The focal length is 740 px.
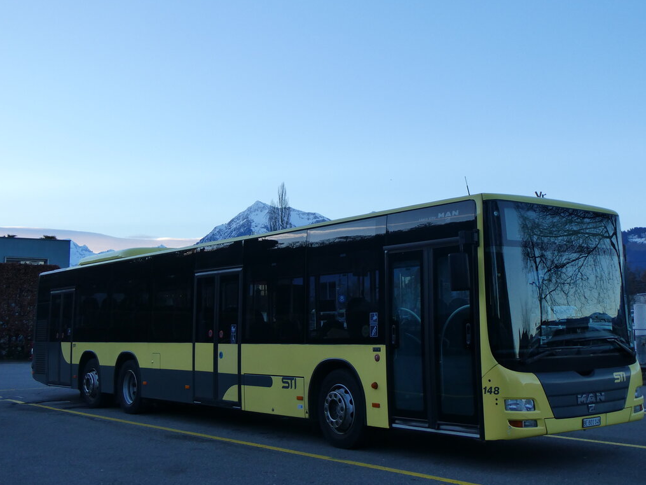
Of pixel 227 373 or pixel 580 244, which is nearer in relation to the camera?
pixel 580 244

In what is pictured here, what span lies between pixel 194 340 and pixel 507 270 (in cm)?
638

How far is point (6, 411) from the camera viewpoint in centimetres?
1440

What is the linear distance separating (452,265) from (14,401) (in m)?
12.3

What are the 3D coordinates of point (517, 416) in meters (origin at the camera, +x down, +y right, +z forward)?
(1.78, 1.99, 7.51)

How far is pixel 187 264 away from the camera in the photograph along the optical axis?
42.7ft

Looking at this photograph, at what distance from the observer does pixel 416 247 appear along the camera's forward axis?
871 cm

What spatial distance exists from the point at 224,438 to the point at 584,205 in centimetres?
603

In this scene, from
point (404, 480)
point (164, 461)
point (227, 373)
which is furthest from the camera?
point (227, 373)

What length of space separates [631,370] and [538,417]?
168cm

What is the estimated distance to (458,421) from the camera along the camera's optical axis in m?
7.99

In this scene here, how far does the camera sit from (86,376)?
51.9ft

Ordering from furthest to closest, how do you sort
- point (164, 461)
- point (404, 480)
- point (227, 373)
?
point (227, 373), point (164, 461), point (404, 480)

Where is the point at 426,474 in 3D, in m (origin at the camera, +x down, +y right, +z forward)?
(2.46, 1.10, 7.81)

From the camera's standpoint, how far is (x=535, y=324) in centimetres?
780

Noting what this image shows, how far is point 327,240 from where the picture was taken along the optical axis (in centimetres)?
1003

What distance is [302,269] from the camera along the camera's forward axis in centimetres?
1037

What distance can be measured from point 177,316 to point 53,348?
5.73m

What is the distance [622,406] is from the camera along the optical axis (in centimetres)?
834

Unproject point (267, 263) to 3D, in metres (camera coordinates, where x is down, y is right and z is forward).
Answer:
(0.31, -0.83, 11.10)

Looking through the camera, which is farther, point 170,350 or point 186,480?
point 170,350

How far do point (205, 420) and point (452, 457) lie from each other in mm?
5772
